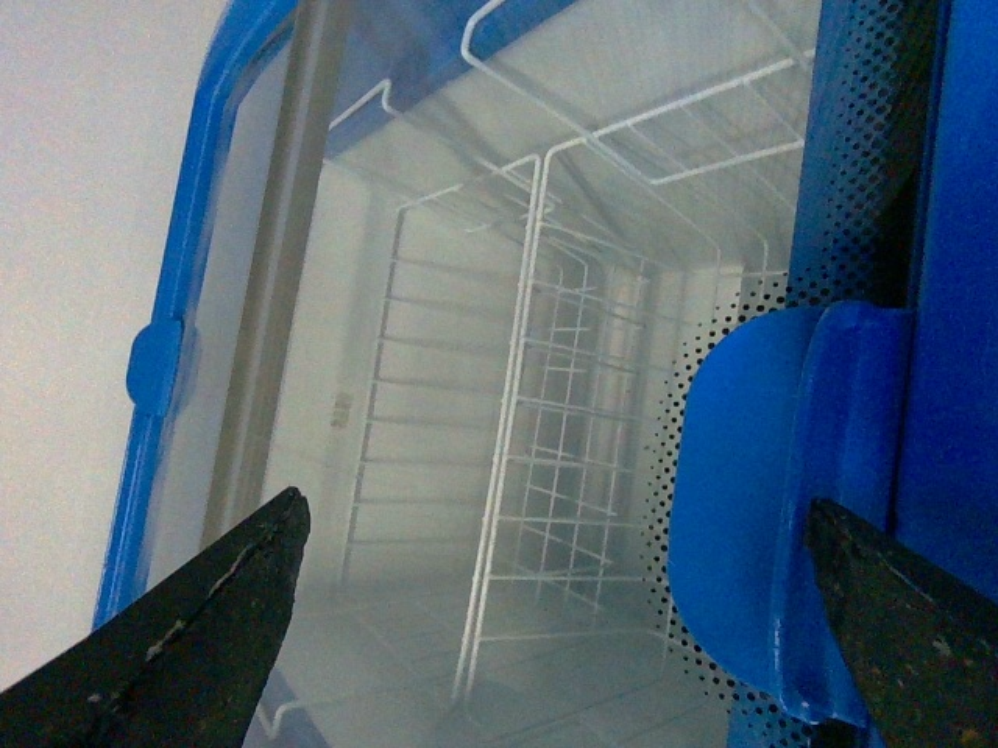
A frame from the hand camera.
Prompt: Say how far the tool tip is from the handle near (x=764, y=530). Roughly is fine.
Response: 0.04 meters

